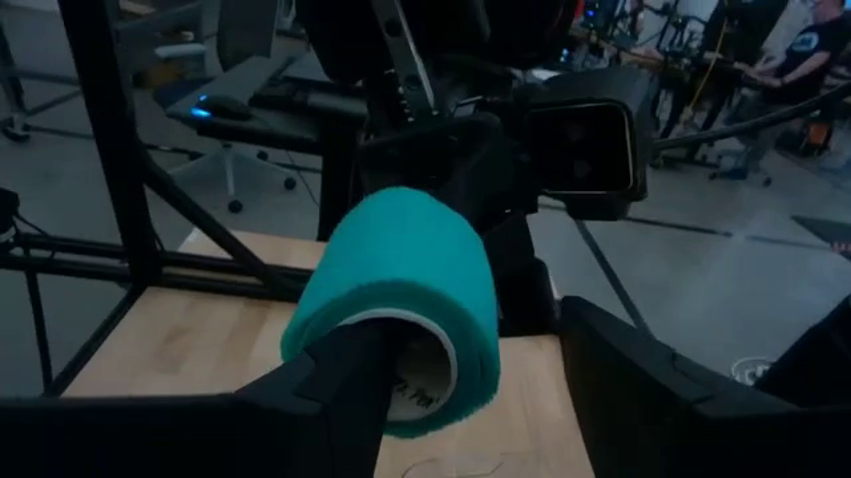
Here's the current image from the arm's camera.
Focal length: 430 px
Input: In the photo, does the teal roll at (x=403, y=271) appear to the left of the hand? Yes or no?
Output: yes
